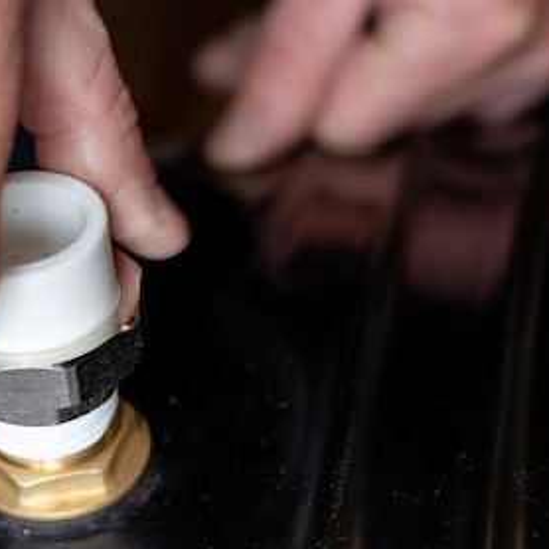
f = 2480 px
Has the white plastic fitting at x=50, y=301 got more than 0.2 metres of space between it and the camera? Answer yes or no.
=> yes
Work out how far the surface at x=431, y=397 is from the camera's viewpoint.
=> It's 52.0 centimetres away.
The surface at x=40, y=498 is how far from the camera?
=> It's roughly 50.7 centimetres from the lens.
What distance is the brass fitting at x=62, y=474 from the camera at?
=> 50.6 centimetres from the camera.
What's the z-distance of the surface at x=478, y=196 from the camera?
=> 58.6 centimetres or so.
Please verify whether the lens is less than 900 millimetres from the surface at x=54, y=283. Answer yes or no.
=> yes
